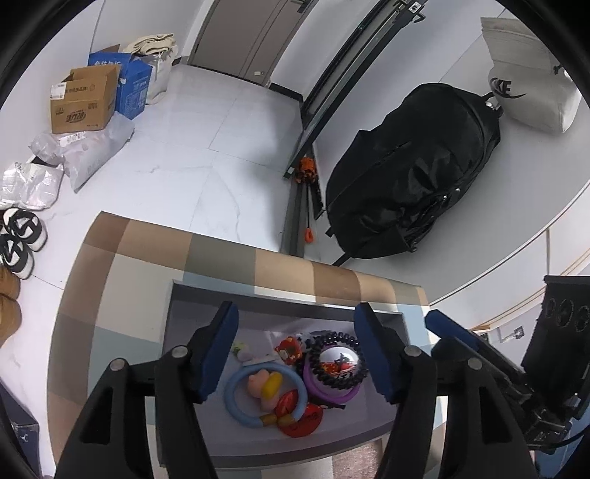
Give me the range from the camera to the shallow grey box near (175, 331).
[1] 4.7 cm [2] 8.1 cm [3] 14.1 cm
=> [3] 14.1 cm
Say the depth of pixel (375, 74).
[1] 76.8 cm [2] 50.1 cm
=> [1] 76.8 cm
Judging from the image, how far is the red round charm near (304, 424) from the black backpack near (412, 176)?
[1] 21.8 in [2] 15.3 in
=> [2] 15.3 in
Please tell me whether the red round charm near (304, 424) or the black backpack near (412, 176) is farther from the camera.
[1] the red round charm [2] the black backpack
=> [2] the black backpack
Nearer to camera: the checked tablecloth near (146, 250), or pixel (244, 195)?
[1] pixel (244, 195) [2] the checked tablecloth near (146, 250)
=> [2] the checked tablecloth near (146, 250)
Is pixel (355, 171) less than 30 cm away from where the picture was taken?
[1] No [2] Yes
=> [1] No
